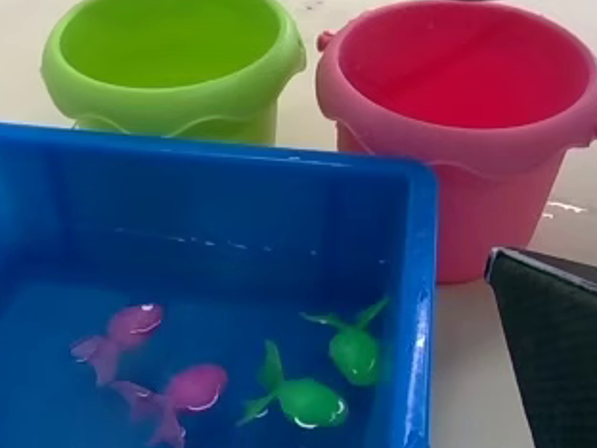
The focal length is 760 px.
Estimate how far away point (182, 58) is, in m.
0.399
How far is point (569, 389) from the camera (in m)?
0.082
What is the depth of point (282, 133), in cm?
44.9
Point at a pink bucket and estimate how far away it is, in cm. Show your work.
Location: (479, 92)
Opposite edges: (393, 5), (544, 205)
Apparent size = sqrt((544 - 393)^2 + (205 - 5)^2) = 251 px
True size: about 11.7 cm
Distance from the camera = focal length * true size / apparent size = 760 * 11.7 / 251 = 35.4 cm
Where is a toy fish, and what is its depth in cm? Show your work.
Location: (131, 324)
Opposite edges: (91, 364), (159, 308)
Apparent size = sqrt((159 - 91)^2 + (364 - 308)^2) = 88 px
True size: about 3.8 cm
Distance from the camera = focal length * true size / apparent size = 760 * 3.8 / 88 = 32.8 cm
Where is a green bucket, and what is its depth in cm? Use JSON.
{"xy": [190, 64], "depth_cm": 40.1}
